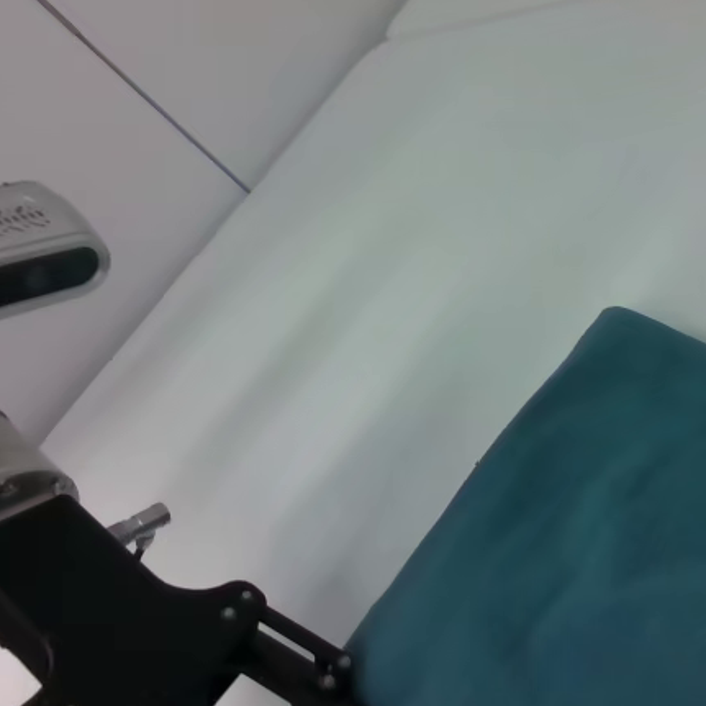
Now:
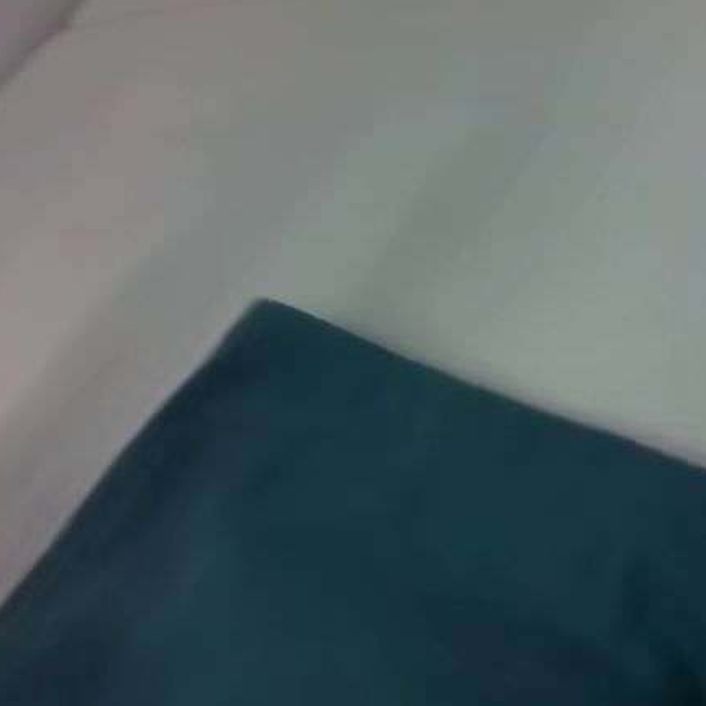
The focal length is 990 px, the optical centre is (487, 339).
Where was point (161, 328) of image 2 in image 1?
[494, 322]
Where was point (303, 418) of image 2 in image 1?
[648, 413]
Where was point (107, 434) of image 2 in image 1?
[454, 418]
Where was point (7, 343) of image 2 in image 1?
[350, 331]
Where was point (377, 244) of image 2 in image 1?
[704, 247]
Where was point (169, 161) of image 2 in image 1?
[484, 164]
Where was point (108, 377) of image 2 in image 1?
[449, 366]
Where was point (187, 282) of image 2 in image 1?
[514, 280]
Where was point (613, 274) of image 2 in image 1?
out of view
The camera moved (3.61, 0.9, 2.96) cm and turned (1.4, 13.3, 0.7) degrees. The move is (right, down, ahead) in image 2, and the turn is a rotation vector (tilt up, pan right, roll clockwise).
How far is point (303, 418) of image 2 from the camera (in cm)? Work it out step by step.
Match in image 1: (648, 413)
Lens distortion: small
Corrected for the turn = (648, 413) rotated by (-1.4, -13.3, -0.7) degrees = (418, 436)
Shift in x = 418 - 303 = 115 px
Pixels from centre = 418 - 487 = -69 px
Depth = (focal length * move right - pixels from centre * move ahead) / shift = (990 * 3.61 - (-69) * 2.96) / 115 = (3573.9 - (-204.24)) / 115 = 3778.14 / 115 = 32.9 cm
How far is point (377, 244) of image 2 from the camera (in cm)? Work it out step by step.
Match in image 1: (704, 247)
Lens distortion: small
Corrected for the turn = (704, 247) rotated by (-1.4, -13.3, -0.7) degrees = (470, 272)
Shift in x = 470 - 377 = 93 px
Pixels from centre = 470 - 487 = -17 px
Depth = (focal length * move right - pixels from centre * move ahead) / shift = (990 * 3.61 - (-17) * 2.96) / 93 = (3573.9 - (-50.32)) / 93 = 3624.22 / 93 = 39.0 cm
